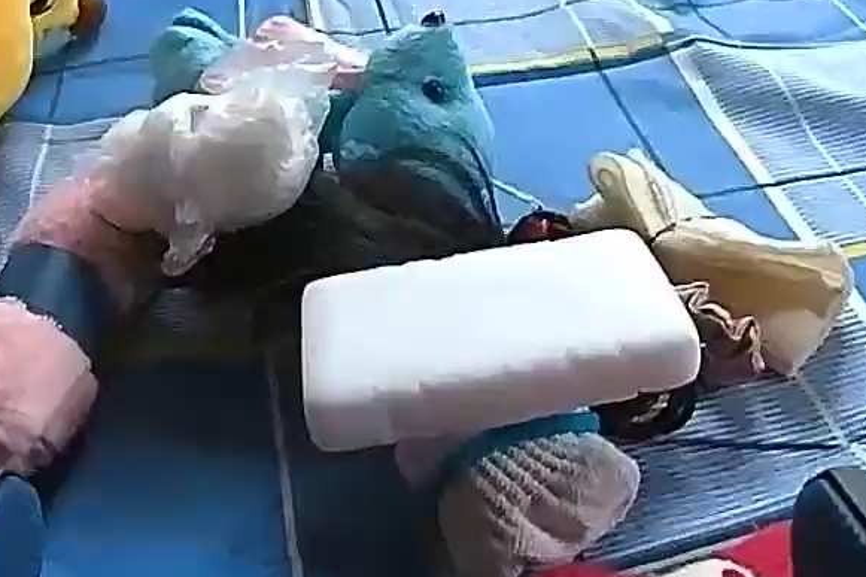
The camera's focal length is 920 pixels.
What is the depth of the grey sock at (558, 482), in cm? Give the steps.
True size ≈ 5.1 cm
Opposite edges: (442, 537), (624, 451)
Size in the image = sqrt((624 - 442)^2 + (537 - 451)^2) = 201 px
Distance = focal length * true size / size in the image = 920 * 5.1 / 201 = 23.3 cm
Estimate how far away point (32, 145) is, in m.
0.386
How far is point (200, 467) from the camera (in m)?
0.258
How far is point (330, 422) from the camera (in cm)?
21.0
